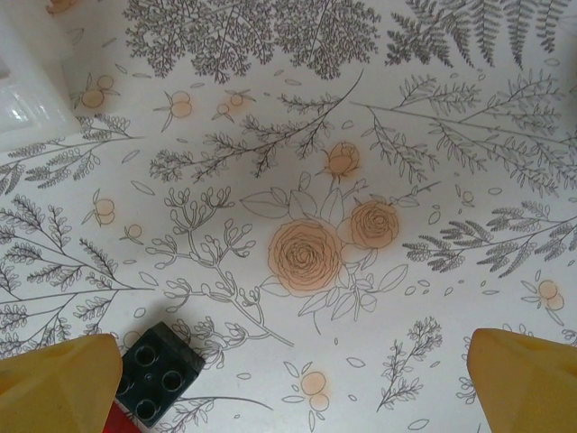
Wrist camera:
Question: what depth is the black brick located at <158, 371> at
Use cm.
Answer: Estimated at 15.5 cm.

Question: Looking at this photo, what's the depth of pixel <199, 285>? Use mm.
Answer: It's about 181 mm away.

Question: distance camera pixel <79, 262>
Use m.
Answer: The camera is 0.179 m from pixel <79, 262>.

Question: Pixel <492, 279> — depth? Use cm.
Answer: I'd say 19.2 cm.

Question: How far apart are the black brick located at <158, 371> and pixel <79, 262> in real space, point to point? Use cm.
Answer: approx 7.1 cm

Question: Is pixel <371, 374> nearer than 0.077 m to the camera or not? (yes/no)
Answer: No

